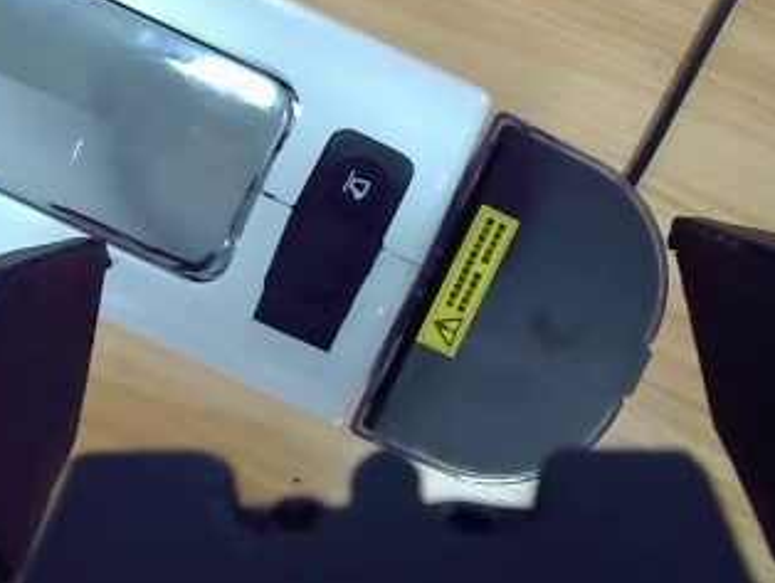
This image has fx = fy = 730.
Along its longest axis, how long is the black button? About 4.7 centimetres.
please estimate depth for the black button About 16.2 centimetres.
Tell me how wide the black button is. About 2.1 centimetres.
